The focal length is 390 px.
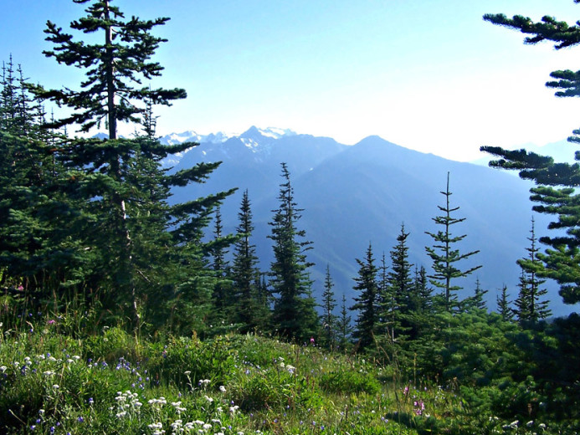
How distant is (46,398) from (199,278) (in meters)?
5.01

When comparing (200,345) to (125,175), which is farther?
(125,175)

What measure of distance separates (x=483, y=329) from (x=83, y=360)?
4901mm

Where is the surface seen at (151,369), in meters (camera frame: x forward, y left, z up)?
(4.87, 1.75, -1.91)

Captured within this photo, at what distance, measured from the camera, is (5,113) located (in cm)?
3058

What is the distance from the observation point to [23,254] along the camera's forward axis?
10.5 m

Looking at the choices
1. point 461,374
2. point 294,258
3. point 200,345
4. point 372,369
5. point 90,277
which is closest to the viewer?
point 461,374

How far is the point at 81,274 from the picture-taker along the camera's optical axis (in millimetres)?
7629

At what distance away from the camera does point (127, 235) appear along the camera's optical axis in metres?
8.54

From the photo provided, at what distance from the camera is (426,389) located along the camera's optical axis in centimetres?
692

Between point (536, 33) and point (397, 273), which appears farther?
point (397, 273)

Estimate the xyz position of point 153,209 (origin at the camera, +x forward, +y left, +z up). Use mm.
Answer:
(9372, 3308, 191)

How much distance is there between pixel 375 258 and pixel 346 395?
25644mm

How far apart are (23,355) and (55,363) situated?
511 millimetres

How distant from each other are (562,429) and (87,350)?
17.7ft

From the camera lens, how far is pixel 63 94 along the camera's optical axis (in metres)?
8.80

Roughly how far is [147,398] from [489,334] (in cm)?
392

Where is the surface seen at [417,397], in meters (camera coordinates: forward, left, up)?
(5.89, -1.93, -2.73)

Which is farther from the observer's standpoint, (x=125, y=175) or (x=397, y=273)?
(x=397, y=273)

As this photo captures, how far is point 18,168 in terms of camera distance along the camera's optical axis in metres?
18.3

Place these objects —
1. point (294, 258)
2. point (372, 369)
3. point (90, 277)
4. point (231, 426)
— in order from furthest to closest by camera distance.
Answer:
point (294, 258), point (90, 277), point (372, 369), point (231, 426)

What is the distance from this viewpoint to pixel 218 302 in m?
28.9

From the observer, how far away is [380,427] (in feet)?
13.4
